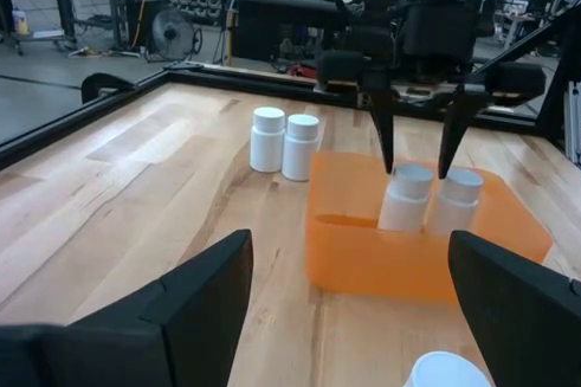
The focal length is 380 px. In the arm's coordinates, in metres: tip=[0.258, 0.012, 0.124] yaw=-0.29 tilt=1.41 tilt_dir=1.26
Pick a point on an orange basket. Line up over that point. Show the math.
Orange basket: at (366, 260)
Spot straight below the gripper: below the image
Error right in the image: about 0.040 m
Error up in the image: about 0.132 m
Image right, in the arm's axes = (cos(yaw), sin(yaw)) = (cos(-0.29), sin(-0.29)) = (0.958, -0.286)
Image up, in the arm's axes = (-sin(yaw), cos(yaw)) = (0.286, 0.958)
Move = error right * image right + error up * image up = 0.040 * (0.958, -0.286) + 0.132 * (0.286, 0.958) = (0.076, 0.115) m
New position = tip + move = (0.258, 0.012) + (0.076, 0.115) = (0.334, 0.127) m
Length of the move = sqrt(0.076^2 + 0.115^2) = 0.138 m
Lined up to begin with (within 0.02 m)? 0.138 >= 0.02, so no
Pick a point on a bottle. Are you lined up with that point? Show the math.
Bottle: at (265, 144)
Spot straight below the gripper: below the image
Error right in the image: about -0.056 m
Error up in the image: about 0.318 m
Image right, in the arm's axes = (cos(yaw), sin(yaw)) = (cos(-0.29), sin(-0.29)) = (0.958, -0.286)
Image up, in the arm's axes = (-sin(yaw), cos(yaw)) = (0.286, 0.958)
Move = error right * image right + error up * image up = -0.056 * (0.958, -0.286) + 0.318 * (0.286, 0.958) = (0.037, 0.321) m
New position = tip + move = (0.258, 0.012) + (0.037, 0.321) = (0.295, 0.333) m
Length of the move = sqrt(0.037^2 + 0.321^2) = 0.323 m
Lined up (within 0.02 m)? 0.323 >= 0.02, so no
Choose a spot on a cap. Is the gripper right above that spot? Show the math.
Cap: at (269, 115)
Spot straight below the gripper: below the image
Error right in the image: about -0.055 m
Error up in the image: about 0.326 m
Image right, in the arm's axes = (cos(yaw), sin(yaw)) = (cos(-0.29), sin(-0.29)) = (0.958, -0.286)
Image up, in the arm's axes = (-sin(yaw), cos(yaw)) = (0.286, 0.958)
Move = error right * image right + error up * image up = -0.055 * (0.958, -0.286) + 0.326 * (0.286, 0.958) = (0.041, 0.328) m
New position = tip + move = (0.258, 0.012) + (0.041, 0.328) = (0.299, 0.340) m
Length of the move = sqrt(0.041^2 + 0.328^2) = 0.331 m
Lined up (within 0.02 m)? 0.331 >= 0.02, so no
